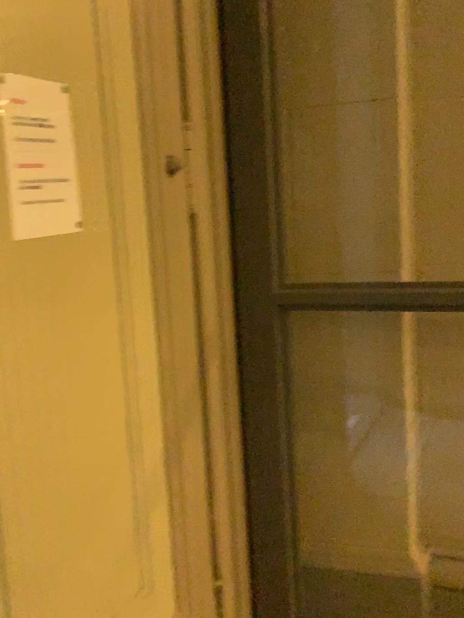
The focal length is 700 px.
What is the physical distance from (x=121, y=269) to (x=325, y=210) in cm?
79

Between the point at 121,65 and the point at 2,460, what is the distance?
36.2 inches

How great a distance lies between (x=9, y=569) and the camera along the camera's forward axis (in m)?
1.29

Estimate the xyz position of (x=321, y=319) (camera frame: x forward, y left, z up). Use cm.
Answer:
(221, -28, -3)

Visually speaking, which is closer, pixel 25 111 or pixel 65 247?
pixel 25 111

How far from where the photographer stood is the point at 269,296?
6.92ft

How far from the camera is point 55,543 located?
4.64 ft

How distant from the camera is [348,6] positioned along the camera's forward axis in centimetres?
203

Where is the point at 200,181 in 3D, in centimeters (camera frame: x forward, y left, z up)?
(199, 9, 37)

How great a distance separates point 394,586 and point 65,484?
51.5 inches

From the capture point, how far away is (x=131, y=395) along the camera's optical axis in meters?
1.68

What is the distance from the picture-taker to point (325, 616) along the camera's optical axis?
2.34 m

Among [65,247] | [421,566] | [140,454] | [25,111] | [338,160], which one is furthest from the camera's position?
[421,566]

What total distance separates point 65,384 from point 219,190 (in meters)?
0.81

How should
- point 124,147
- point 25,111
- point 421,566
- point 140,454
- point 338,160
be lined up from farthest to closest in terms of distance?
point 421,566, point 338,160, point 140,454, point 124,147, point 25,111

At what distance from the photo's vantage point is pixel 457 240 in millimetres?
2226

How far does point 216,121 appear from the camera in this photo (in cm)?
199

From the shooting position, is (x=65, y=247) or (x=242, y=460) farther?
(x=242, y=460)

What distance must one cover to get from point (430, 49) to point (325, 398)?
45.4 inches

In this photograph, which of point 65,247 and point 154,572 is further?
point 154,572

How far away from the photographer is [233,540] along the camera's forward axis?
7.18ft

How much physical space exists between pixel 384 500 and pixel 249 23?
1.52 m

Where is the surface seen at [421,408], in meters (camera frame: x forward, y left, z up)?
(2.32, -0.62, -0.32)
